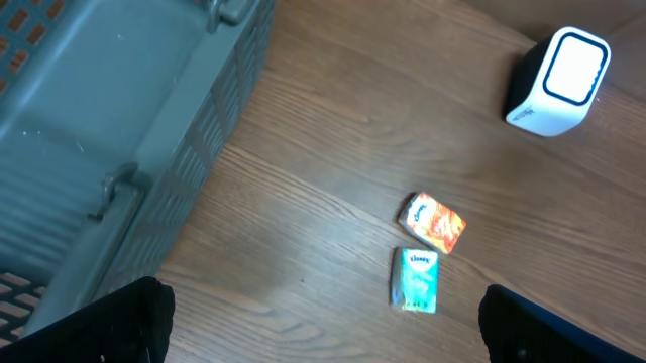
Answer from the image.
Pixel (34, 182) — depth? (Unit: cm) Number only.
36.0
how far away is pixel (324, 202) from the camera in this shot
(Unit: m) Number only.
0.433
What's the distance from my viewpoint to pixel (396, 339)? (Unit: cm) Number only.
42.0
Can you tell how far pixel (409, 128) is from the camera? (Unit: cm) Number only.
46.9
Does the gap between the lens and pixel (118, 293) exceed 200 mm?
no
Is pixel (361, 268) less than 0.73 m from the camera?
yes
